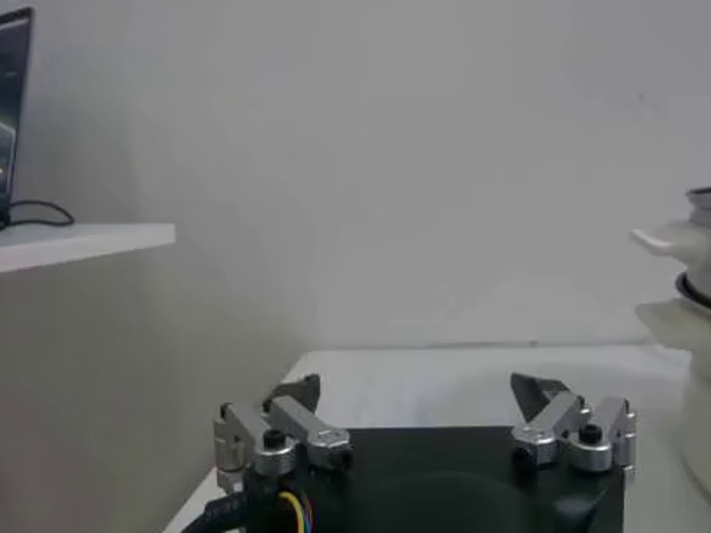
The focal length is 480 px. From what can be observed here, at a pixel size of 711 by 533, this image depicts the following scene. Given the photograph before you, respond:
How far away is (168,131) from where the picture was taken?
2.276ft

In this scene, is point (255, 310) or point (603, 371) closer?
point (603, 371)

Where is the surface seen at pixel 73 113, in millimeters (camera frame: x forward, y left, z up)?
(717, 406, 220)

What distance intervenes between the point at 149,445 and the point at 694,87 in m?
0.951

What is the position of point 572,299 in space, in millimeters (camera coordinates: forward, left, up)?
(629, -298, -45)

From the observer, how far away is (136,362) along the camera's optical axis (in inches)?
30.73

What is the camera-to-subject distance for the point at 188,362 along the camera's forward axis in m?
0.762

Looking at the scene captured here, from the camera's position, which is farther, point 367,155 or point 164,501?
point 164,501

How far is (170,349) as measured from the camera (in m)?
0.764

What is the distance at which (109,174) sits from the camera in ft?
2.378

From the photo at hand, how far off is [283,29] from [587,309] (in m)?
0.554

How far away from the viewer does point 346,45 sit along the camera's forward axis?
0.623m

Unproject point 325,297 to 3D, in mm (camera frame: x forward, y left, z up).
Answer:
(697, 43, -45)

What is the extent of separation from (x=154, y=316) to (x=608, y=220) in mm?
676

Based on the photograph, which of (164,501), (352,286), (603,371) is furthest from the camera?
(164,501)

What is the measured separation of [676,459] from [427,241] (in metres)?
0.382

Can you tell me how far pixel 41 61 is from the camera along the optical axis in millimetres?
710

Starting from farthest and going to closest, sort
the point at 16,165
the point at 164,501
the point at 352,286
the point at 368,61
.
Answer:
the point at 164,501 > the point at 16,165 > the point at 352,286 > the point at 368,61

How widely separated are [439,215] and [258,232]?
0.260m

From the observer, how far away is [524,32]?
57.8cm

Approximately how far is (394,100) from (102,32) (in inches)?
16.48

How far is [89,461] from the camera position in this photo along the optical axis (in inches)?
32.96
